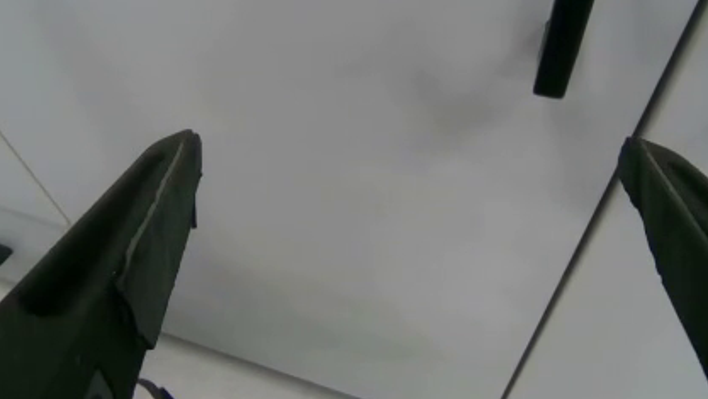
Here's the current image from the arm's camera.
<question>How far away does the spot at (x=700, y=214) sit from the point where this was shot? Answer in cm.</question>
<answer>9.9 cm</answer>
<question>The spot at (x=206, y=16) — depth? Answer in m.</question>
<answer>0.243 m</answer>
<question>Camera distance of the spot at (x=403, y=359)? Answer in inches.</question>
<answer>17.5 in</answer>
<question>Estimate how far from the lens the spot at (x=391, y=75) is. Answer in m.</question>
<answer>0.229 m</answer>
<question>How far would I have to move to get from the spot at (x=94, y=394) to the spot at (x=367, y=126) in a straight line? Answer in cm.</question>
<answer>19.2 cm</answer>
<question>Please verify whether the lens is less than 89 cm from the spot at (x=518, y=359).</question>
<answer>yes</answer>
